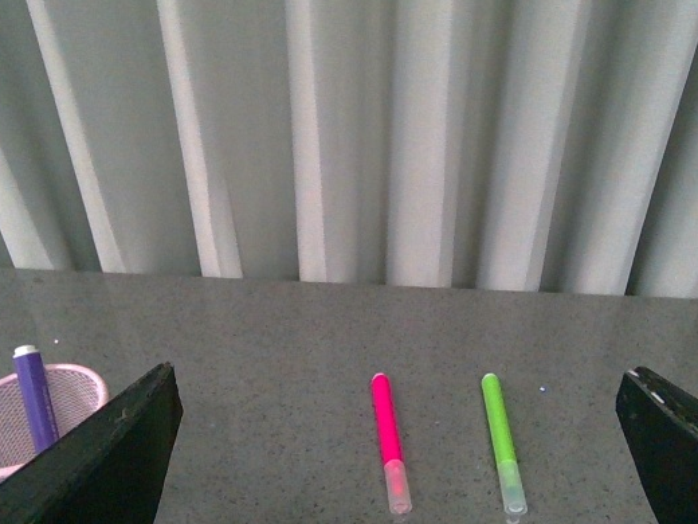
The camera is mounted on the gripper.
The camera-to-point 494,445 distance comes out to 420 millimetres.
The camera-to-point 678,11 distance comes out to 473 millimetres.
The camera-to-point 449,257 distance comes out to 642 millimetres.
